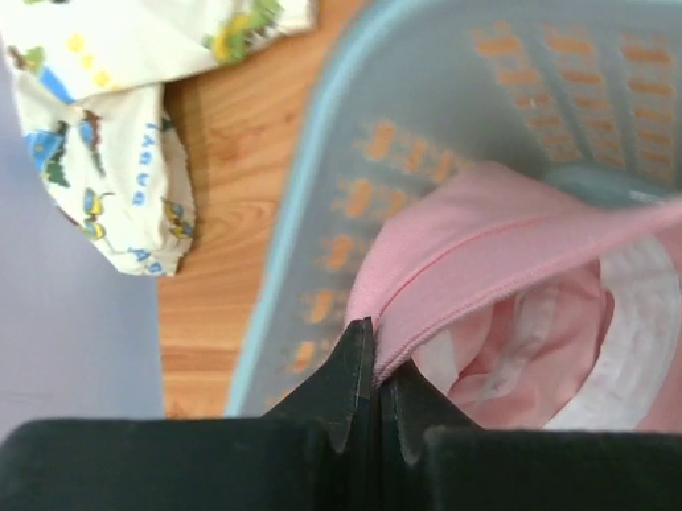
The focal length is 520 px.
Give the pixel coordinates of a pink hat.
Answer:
[517,272]

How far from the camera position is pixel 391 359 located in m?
0.11

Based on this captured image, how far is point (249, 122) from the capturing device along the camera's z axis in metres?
0.43

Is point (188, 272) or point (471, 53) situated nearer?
point (471, 53)

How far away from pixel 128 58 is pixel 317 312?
0.32m

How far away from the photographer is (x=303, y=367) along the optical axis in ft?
0.69

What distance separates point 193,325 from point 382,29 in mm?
360

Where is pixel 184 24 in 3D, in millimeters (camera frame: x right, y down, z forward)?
(-118, -175, 405)

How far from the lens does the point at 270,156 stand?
16.37 inches

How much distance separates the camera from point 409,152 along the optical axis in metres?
0.20

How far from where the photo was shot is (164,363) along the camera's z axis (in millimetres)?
481

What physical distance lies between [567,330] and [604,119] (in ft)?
0.28

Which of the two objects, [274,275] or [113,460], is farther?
[274,275]

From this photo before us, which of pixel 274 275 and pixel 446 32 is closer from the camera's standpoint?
pixel 446 32

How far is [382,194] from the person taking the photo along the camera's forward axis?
202mm

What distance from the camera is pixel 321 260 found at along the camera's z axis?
0.631 ft

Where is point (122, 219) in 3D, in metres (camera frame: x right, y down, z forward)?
(-0.177, -0.029, 0.432)

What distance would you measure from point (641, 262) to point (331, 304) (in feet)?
0.39
